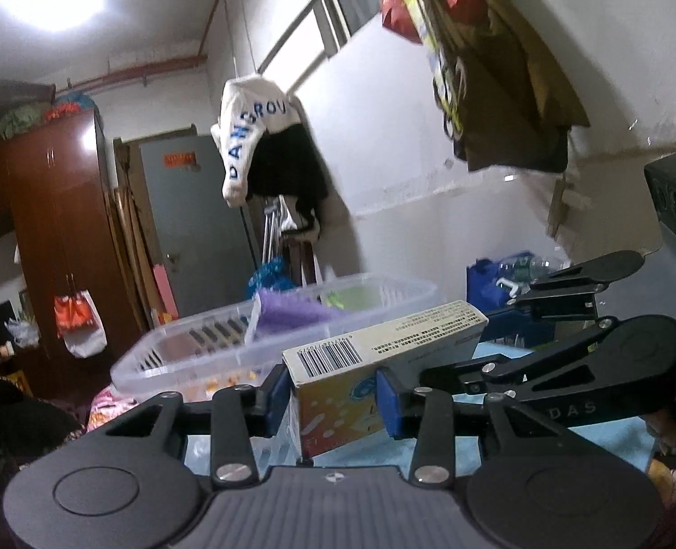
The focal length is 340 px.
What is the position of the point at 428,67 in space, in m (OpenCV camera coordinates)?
(0.279, -0.642, 0.857)

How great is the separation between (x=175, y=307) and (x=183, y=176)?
1.107 metres

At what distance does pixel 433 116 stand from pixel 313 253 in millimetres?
1058

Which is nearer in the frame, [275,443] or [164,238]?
[275,443]

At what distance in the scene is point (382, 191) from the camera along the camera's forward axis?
1.217m

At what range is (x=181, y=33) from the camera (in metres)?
2.302

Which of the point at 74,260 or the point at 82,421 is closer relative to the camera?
the point at 82,421

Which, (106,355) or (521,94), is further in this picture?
(106,355)

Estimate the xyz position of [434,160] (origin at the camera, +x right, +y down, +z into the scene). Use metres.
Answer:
(0.298, -0.356, 0.970)

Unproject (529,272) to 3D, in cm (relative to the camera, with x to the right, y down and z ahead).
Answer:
(44.9, -1.2, 69.1)

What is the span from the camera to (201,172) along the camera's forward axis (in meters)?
2.602

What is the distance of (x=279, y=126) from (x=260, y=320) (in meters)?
1.420

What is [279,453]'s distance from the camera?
246 mm

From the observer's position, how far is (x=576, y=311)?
164 millimetres

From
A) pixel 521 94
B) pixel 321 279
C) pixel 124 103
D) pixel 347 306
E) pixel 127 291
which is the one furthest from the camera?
pixel 124 103

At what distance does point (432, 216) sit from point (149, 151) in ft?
8.081

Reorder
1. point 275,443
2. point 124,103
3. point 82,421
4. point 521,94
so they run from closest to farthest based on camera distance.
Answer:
point 275,443 → point 521,94 → point 82,421 → point 124,103

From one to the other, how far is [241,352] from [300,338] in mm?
42

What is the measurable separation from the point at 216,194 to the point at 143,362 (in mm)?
2672

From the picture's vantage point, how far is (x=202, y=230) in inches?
103.56

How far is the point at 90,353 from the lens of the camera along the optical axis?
5.927 ft

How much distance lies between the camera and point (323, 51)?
122.3 cm

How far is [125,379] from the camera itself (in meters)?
0.201
